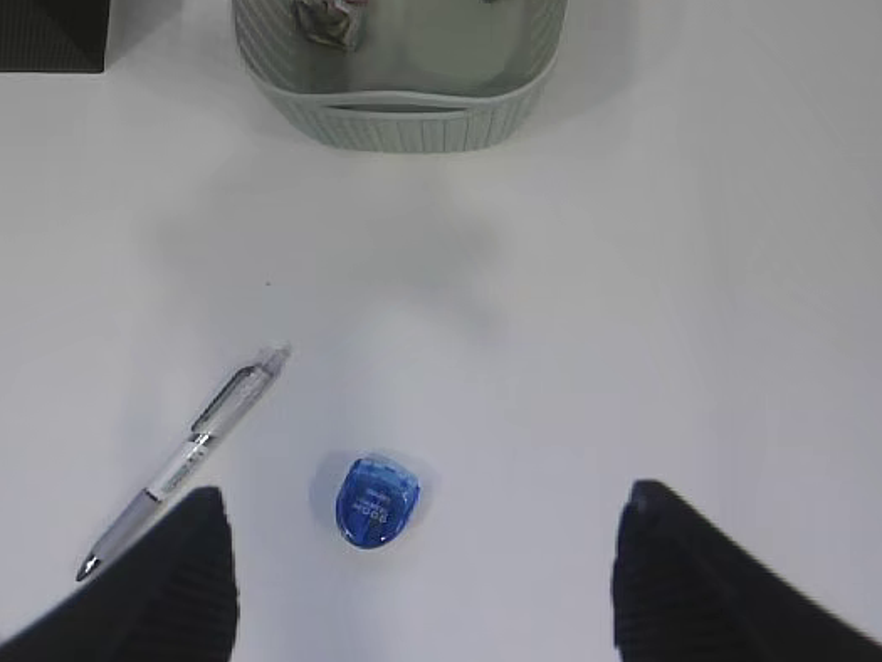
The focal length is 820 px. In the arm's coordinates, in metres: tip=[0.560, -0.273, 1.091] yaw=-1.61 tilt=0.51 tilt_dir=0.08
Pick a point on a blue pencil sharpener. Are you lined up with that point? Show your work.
Blue pencil sharpener: at (380, 491)
Spot straight below the gripper: (447, 430)
Gap right in the picture ≈ -0.032 m
Gap up in the picture ≈ -0.028 m
Picture right, in the arm's axes = (cos(yaw), sin(yaw)) = (cos(-1.61), sin(-1.61)) = (-0.039, -0.999)
Picture up, in the arm's axes = (-sin(yaw), cos(yaw)) = (0.999, -0.039)
Move = gap right * picture right + gap up * picture up = -0.032 * (-0.039, -0.999) + (-0.028) * (0.999, -0.039) = (-0.027, 0.033) m
Goal = tip + move = (0.560, -0.273) + (-0.027, 0.033) = (0.533, -0.240) m
Distance to move = sqrt((-0.027)^2 + 0.033^2) = 0.043 m
Lined up (within 0.02 m)? 0.043 >= 0.02, so no
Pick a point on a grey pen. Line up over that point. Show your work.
Grey pen: at (246, 387)
Spot straight below the gripper: (447, 430)
Gap right in the picture ≈ -0.102 m
Gap up in the picture ≈ 0.024 m
Picture right, in the arm's axes = (cos(yaw), sin(yaw)) = (cos(-1.61), sin(-1.61)) = (-0.039, -0.999)
Picture up, in the arm's axes = (-sin(yaw), cos(yaw)) = (0.999, -0.039)
Move = gap right * picture right + gap up * picture up = -0.102 * (-0.039, -0.999) + 0.024 * (0.999, -0.039) = (0.028, 0.101) m
Goal = tip + move = (0.560, -0.273) + (0.028, 0.101) = (0.588, -0.172) m
Distance to move = sqrt(0.028^2 + 0.101^2) = 0.105 m
Lined up before the move (within 0.02 m)? 0.105 >= 0.02, so no
